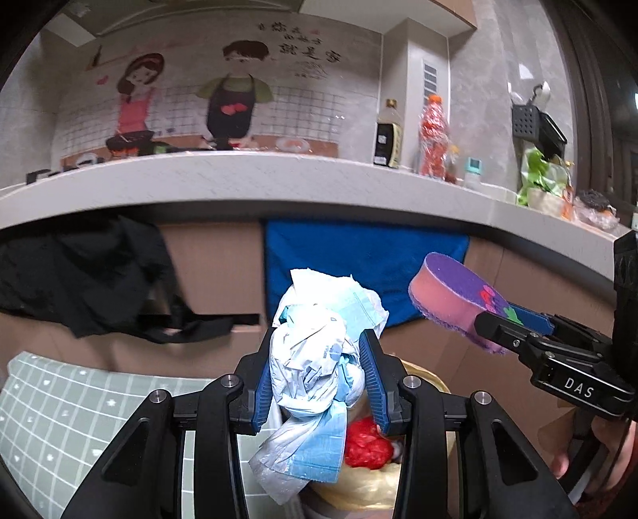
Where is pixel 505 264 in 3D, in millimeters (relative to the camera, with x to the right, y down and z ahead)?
(348, -9, 364)

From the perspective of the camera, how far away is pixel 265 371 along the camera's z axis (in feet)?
0.291

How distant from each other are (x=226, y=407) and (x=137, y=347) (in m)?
0.358

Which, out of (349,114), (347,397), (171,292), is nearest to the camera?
(347,397)

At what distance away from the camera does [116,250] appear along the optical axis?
0.230 m

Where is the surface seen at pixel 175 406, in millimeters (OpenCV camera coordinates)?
(-51, 49, 66)

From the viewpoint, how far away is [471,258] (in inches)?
16.65

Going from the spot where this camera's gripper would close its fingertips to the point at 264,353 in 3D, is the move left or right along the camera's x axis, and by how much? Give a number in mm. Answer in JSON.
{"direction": "left", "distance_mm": 22}

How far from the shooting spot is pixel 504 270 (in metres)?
0.364

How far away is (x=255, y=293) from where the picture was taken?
323 mm

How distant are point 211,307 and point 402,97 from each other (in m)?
0.825

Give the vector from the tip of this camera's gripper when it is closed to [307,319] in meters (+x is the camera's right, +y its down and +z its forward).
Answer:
(-0.005, -0.014, -0.032)

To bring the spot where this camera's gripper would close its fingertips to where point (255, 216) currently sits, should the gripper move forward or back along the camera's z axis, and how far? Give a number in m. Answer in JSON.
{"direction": "forward", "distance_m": 0.155}

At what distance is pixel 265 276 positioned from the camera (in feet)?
1.022

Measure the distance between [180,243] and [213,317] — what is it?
0.379 feet

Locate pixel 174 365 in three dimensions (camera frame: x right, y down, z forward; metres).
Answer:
(-0.236, 0.157, 0.327)

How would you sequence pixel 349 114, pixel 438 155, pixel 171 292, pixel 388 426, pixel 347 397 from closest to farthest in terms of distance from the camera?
pixel 388 426
pixel 347 397
pixel 171 292
pixel 438 155
pixel 349 114

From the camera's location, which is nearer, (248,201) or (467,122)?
(248,201)

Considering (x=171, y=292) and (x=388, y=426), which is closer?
(x=388, y=426)

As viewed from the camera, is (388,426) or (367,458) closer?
(388,426)

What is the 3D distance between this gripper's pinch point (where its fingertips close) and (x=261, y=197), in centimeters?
18.3

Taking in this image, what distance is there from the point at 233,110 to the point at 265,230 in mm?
661

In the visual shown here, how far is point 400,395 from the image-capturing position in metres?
0.074

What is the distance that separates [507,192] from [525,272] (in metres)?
0.352

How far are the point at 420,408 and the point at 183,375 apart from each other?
0.400 meters

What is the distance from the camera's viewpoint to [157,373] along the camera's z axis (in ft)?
1.057

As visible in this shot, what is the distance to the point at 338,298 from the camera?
14.0 cm
